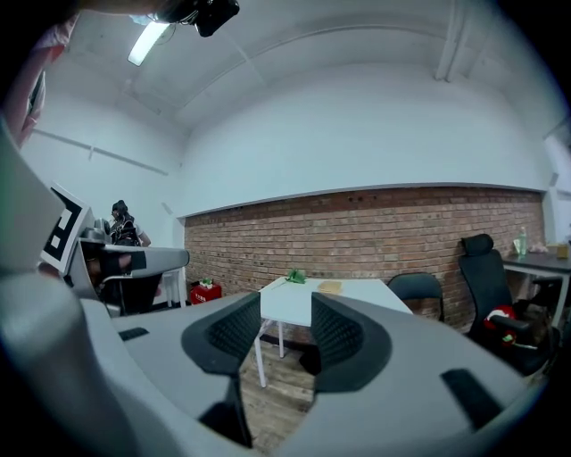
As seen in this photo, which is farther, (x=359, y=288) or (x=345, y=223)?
(x=345, y=223)

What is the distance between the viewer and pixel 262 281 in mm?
1204

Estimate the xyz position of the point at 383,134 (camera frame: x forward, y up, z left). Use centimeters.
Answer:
(77.5, 70.8, -74.9)

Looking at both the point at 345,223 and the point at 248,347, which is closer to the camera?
the point at 248,347

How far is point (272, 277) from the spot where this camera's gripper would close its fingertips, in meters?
1.144

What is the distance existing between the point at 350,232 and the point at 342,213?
0.157m

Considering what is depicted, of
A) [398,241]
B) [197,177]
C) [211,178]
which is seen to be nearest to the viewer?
[398,241]

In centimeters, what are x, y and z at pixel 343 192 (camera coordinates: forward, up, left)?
(100.3, 27.2, -45.7)

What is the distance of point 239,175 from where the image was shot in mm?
1249

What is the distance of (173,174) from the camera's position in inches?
67.43

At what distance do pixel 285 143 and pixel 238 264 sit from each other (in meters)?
1.263

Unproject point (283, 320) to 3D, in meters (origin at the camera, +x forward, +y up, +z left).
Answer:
(0.480, -0.384, 0.009)

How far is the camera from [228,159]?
1343 mm

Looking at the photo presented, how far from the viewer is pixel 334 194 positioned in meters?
1.030

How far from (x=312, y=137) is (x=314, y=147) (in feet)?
0.345

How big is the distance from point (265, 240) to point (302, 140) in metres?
0.947

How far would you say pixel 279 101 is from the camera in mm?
1163

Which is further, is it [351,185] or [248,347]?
[351,185]

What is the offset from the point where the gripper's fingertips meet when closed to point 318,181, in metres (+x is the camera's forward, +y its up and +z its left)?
(0.843, 0.385, -0.247)

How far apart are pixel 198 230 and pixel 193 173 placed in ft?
2.704

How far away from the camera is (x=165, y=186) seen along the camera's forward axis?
161.6 cm

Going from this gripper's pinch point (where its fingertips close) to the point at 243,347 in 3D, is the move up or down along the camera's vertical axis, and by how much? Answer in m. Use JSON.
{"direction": "down", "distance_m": 0.035}

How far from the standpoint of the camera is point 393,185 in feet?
2.499

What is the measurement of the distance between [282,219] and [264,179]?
1.247 feet

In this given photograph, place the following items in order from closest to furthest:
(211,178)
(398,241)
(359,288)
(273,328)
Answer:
1. (359,288)
2. (398,241)
3. (273,328)
4. (211,178)

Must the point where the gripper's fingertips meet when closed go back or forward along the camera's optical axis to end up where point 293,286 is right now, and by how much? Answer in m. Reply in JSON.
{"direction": "forward", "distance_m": 0.756}

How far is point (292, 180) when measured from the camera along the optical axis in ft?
3.371
